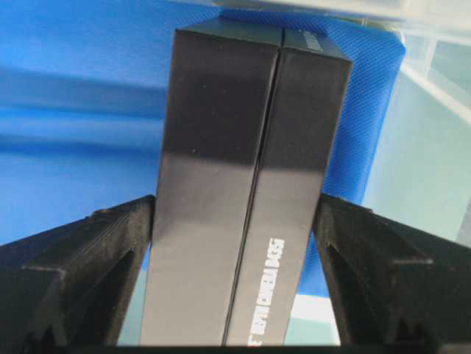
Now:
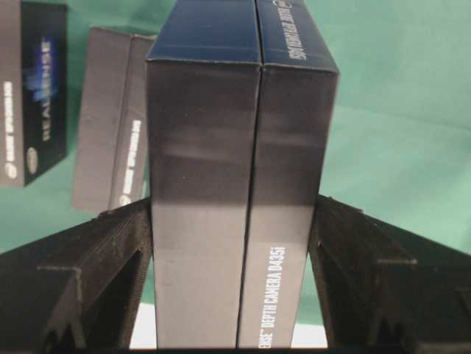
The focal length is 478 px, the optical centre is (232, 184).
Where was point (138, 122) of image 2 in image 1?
out of view
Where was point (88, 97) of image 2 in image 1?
out of view
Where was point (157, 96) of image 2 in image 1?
moved
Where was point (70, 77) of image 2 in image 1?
out of view
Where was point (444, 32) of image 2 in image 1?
out of view
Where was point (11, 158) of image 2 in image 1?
out of view
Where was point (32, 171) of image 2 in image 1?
out of view
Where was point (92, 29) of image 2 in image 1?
out of view
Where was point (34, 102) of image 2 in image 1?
out of view
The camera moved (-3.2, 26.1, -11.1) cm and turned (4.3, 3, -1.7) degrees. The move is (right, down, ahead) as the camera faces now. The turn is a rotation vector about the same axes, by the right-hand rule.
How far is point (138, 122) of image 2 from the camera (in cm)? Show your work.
In image 1: out of view, so can't triangulate
Depth ≈ 36.1 cm
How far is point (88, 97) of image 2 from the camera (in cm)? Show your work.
In image 1: out of view, so can't triangulate
Depth ≈ 35.8 cm
